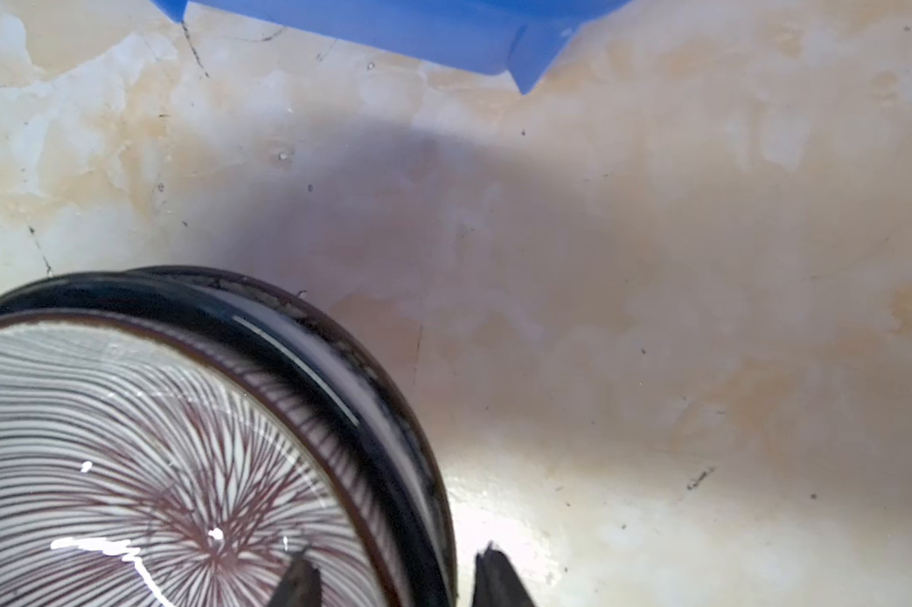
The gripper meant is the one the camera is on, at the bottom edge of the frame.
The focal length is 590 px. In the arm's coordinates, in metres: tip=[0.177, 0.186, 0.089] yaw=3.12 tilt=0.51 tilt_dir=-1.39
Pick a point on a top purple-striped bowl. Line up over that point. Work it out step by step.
Top purple-striped bowl: pixel (87, 506)
Going straight down, the gripper lands at: (387, 584)
Error right in the image ≈ -0.070 m
Error up in the image ≈ -0.002 m
Image right, in the arm's axes = (cos(yaw), sin(yaw)) = (cos(3.12), sin(3.12)) = (-1.000, 0.022)
Image up, in the arm's axes = (-sin(yaw), cos(yaw)) = (-0.022, -1.000)
Move = error right · image right + error up · image up = -0.070 · (-1.000, 0.022) + (-0.002) · (-0.022, -1.000) = (0.070, 0.000) m
Goal = tip + move = (0.177, 0.186) + (0.070, 0.000) = (0.247, 0.186) m
Length of the move = √(0.070² + 0.000²) = 0.070 m
Lined up to begin with (within 0.02 m)? 0.070 ≥ 0.02, so no
